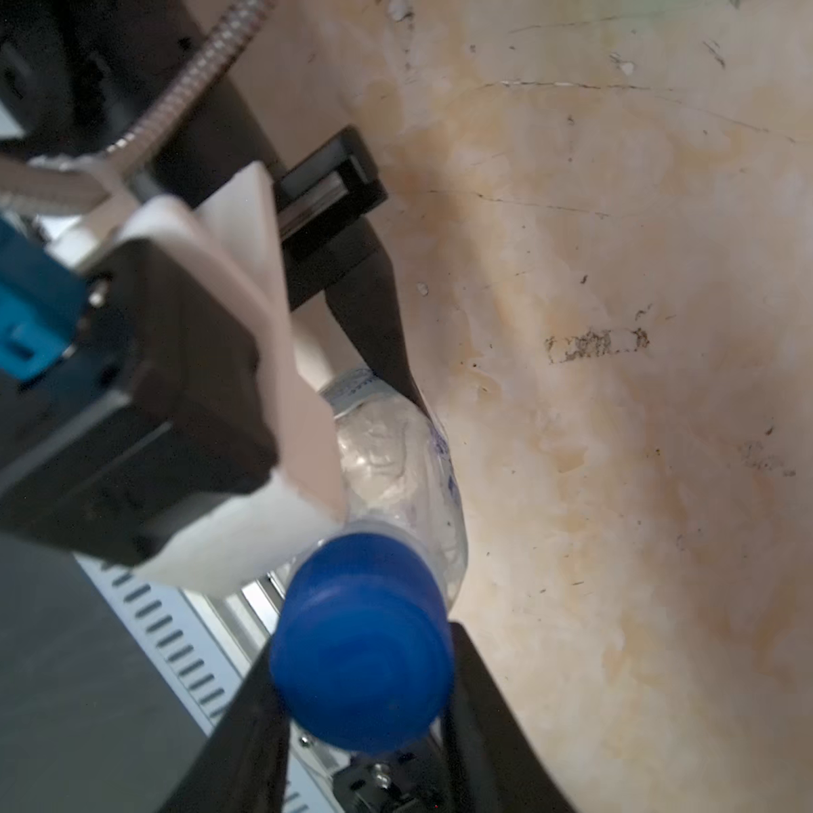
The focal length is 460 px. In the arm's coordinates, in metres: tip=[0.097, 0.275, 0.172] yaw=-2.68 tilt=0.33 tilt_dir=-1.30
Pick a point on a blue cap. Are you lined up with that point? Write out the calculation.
Blue cap: pixel (363, 648)
Spot straight below the gripper: (349, 453)
Offset right in the picture: about -0.003 m
Offset up in the picture: about 0.017 m, ignoring height (the point only appears below the landing spot because of the viewpoint)
Picture right, in the arm's axes = (cos(yaw), sin(yaw)) = (cos(-2.68), sin(-2.68)) = (-0.895, -0.445)
Picture up, in the arm's axes = (-sin(yaw), cos(yaw)) = (0.445, -0.895)
Move = offset right * picture right + offset up * picture up = -0.003 * (-0.895, -0.445) + 0.017 * (0.445, -0.895) = (0.010, -0.014) m
Target = tip + move = (0.097, 0.275) + (0.010, -0.014) = (0.107, 0.261) m
Distance to move = sqrt(0.010^2 + (-0.014)^2) = 0.017 m
Lined up (within 0.02 m)? 0.017 < 0.02, so yes
